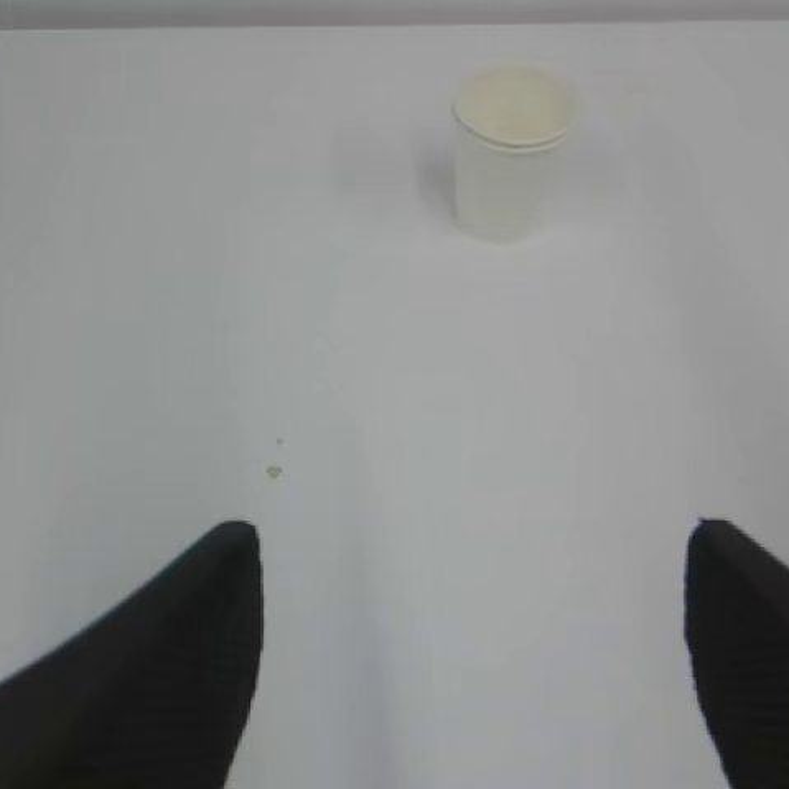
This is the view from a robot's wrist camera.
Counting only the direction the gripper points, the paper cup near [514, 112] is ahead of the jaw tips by 38.8 centimeters.
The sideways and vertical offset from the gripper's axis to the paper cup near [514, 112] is 2.6 centimeters to the right and 4.1 centimeters up.
